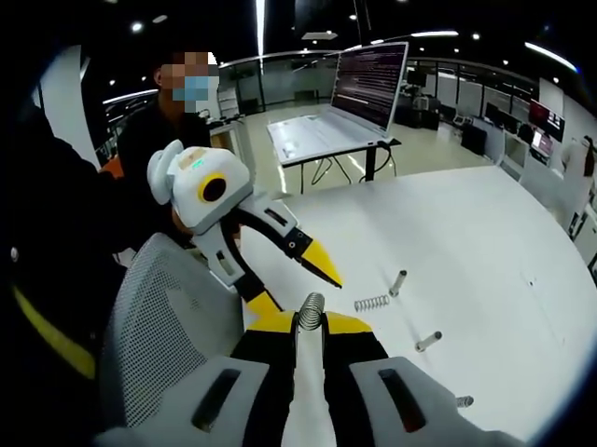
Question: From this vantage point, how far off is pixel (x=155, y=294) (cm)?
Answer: 17.3cm

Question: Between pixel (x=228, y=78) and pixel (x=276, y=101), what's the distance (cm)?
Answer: 163.0cm

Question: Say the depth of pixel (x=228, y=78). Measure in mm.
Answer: 4055mm

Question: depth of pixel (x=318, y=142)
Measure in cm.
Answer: 41.4cm

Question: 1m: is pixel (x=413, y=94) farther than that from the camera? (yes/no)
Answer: yes

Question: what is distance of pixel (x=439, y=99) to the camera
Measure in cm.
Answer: 365.8cm

